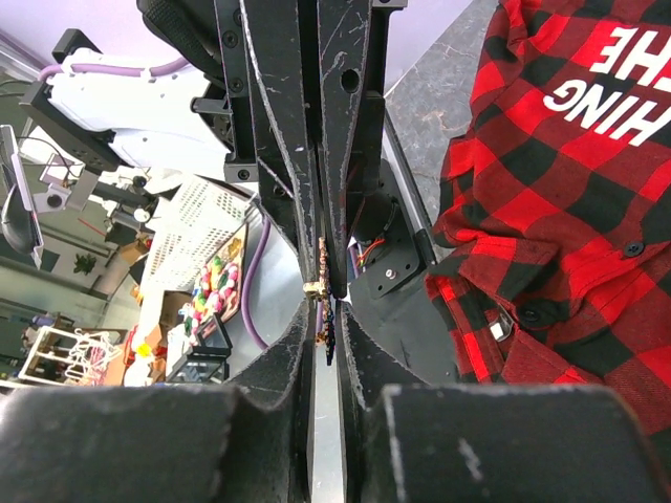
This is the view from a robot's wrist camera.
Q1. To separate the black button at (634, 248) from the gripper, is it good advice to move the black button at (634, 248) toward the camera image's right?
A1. yes

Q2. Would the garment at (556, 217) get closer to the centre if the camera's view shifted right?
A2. yes

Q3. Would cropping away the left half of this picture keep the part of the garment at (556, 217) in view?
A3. yes

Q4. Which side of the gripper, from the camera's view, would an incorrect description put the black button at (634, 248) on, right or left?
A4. left

